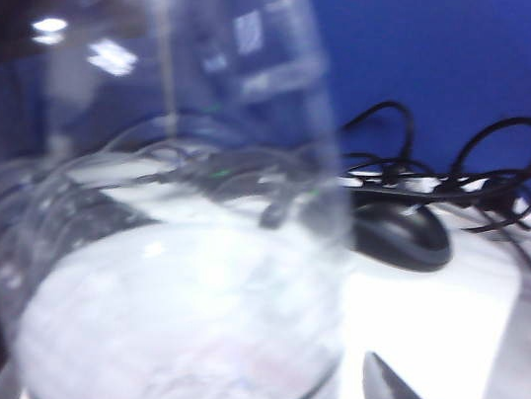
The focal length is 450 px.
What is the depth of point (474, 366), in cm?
22.6
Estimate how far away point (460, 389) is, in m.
0.21
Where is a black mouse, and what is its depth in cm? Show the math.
Position in the image: (398, 232)
Endpoints: (396, 266), (407, 204)
Size in pixels = √((407 - 396)² + (266 - 204)²) = 63 px
Actual size ≈ 4.3 cm
Depth = focal length · actual size / size in pixels = 450 · 4.3 / 63 = 30.7 cm
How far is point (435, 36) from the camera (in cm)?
47.4
